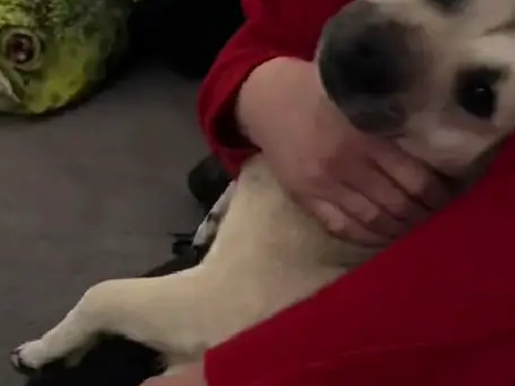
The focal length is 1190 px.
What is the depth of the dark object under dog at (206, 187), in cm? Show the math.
Edges: (193, 167), (218, 199)
True span ≈ 7.7 cm
Span in pixels = √((218 - 193)² + (199 - 167)²) = 41 px
Distance from the camera = focal length · true span / span in pixels = 1190 · 7.7 / 41 = 223.5 cm
